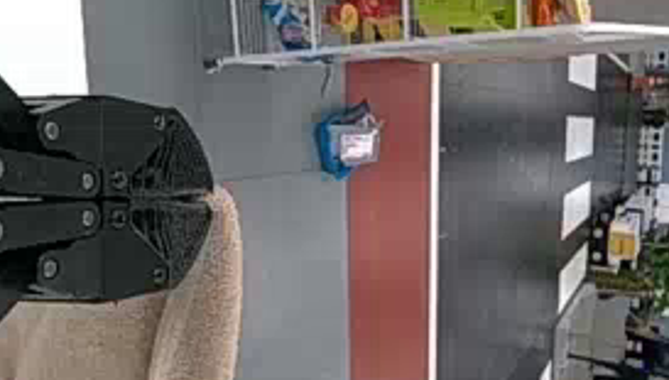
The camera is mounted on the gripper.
Prompt: How much extra depth does pixel column 653, row 67 have over pixel column 447, row 128 (meters)? Reply in plain English.
Response: The gap is 6.94 meters.

Prompt: How far off is pixel column 449, row 104 from whoever took this picture (meters)? Reply in plain English.
Response: It's about 3.10 meters away.

Prompt: What's the depth to pixel column 552, row 324 (meters)? Reply in plain English.
Response: Close to 5.76 meters.

